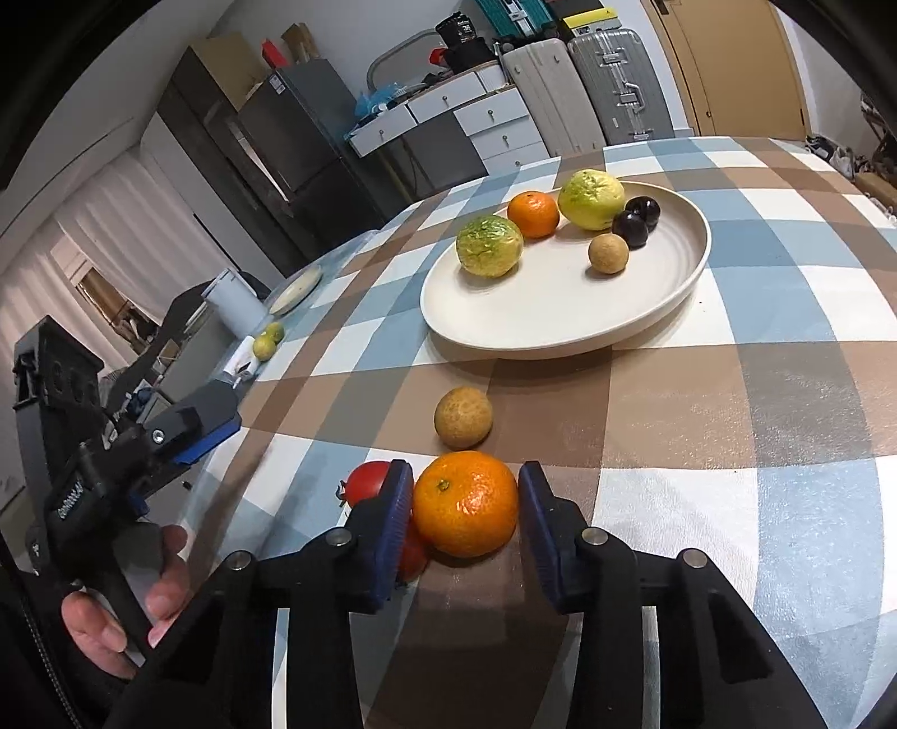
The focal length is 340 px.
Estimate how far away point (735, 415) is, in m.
0.110
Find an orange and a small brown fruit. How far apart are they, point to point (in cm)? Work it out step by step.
Orange: at (467, 503), depth ≈ 11.3 cm
Small brown fruit: at (463, 418), depth ≈ 15.4 cm
Difference across the image ≈ 2.6 cm
Depth difference = 15.4 - 11.3 = 4.1 cm
Total distance = √(difference across the image² + depth difference²) = √(2.6² + 4.1²) = 4.9 cm
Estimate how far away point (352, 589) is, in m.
0.065
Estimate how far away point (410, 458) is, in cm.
18.3
